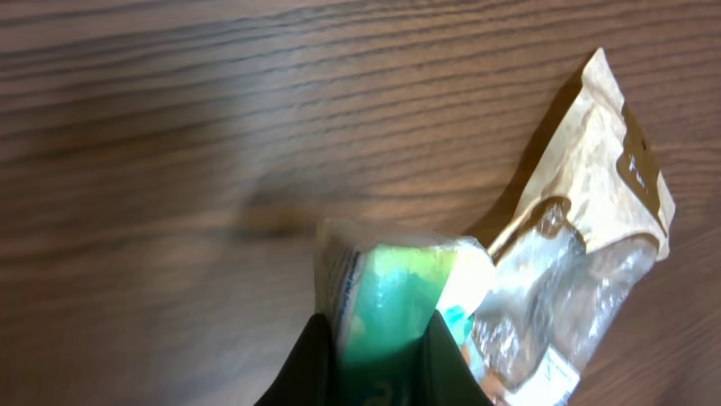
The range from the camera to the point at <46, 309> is 13.6 cm.
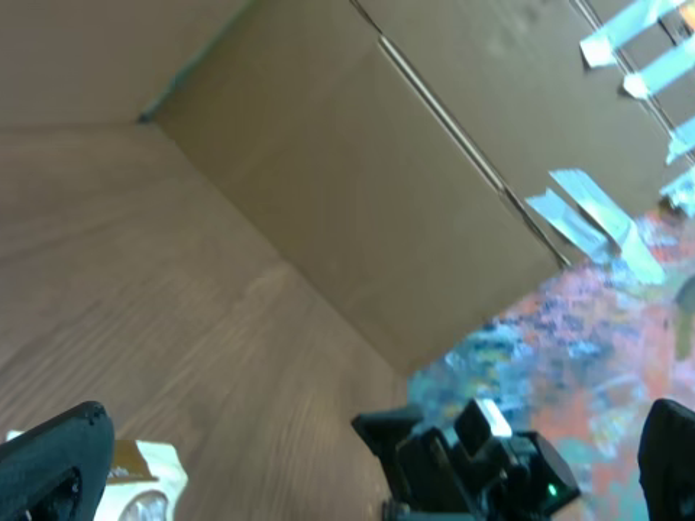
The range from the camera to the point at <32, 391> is 42.2 cm.
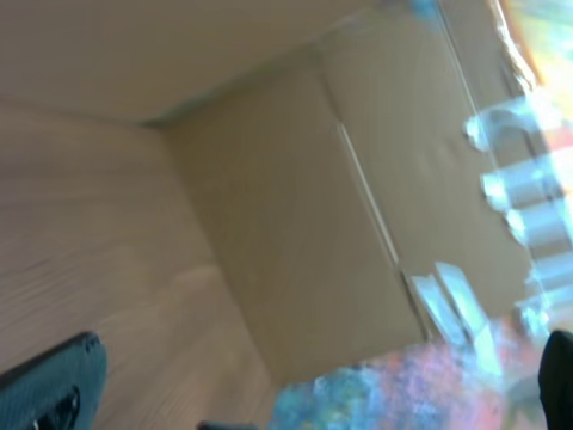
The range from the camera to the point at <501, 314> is 95.5 cm.
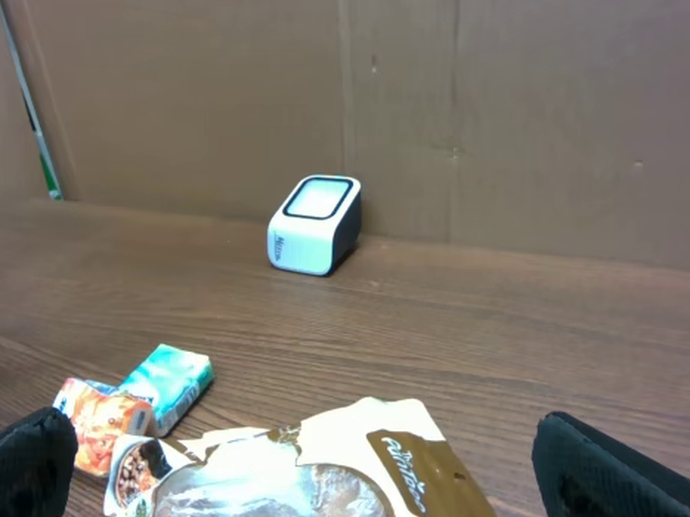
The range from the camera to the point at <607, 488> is 7.6 cm.
